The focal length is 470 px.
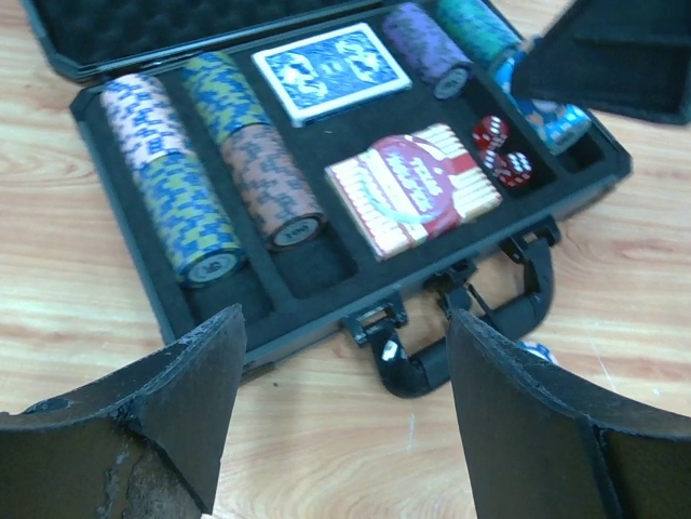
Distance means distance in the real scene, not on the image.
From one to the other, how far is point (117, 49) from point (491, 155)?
0.262 m

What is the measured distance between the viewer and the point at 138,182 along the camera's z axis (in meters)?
0.264

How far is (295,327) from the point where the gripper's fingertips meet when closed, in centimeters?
10.0

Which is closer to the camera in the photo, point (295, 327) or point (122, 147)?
point (295, 327)

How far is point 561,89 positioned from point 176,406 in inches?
6.93

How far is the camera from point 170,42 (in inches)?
12.75

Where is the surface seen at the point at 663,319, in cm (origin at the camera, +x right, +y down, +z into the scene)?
(23.2, 4.4, 33.5)

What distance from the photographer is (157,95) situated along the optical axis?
285mm

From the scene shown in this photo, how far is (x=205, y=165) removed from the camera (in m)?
0.280

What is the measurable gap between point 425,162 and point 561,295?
0.144 meters

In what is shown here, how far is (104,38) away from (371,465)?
12.67 inches

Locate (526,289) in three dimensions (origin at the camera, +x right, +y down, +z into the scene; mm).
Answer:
(121, 20, 310)

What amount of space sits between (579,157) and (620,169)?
0.032 meters

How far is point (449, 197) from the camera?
0.277 meters

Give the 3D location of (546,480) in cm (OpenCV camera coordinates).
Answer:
(3.3, 3.6, 7.5)

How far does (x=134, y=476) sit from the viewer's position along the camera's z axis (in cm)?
7.1

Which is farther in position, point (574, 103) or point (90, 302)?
point (90, 302)

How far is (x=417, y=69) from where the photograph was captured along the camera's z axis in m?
0.336

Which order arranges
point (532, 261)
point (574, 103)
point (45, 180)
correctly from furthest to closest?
point (45, 180)
point (532, 261)
point (574, 103)

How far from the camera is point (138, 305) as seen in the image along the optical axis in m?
0.291

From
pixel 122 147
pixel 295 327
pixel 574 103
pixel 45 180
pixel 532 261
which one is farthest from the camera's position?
pixel 45 180

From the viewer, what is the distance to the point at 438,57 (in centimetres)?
32.7

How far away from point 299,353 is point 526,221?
16.4 centimetres

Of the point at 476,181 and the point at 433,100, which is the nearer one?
the point at 476,181

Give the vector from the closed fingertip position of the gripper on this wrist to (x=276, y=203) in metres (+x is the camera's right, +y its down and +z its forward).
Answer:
(-0.038, -0.049, 0.108)

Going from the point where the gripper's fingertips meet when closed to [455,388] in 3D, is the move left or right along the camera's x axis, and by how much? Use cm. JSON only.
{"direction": "right", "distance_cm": 3.2}

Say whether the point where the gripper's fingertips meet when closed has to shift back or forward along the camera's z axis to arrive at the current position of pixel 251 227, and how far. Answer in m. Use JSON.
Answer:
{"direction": "forward", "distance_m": 0.117}
